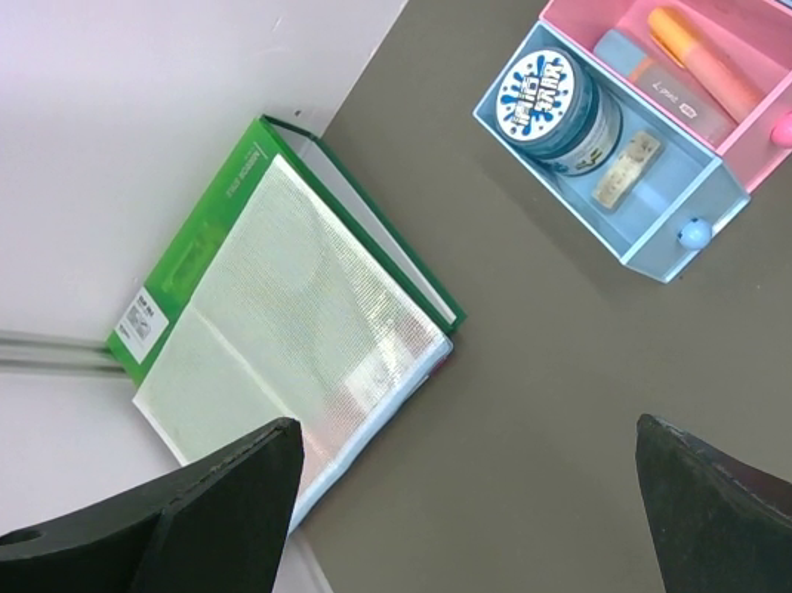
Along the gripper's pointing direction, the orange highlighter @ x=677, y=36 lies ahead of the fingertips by 32 centimetres.
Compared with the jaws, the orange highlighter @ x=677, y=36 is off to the right.
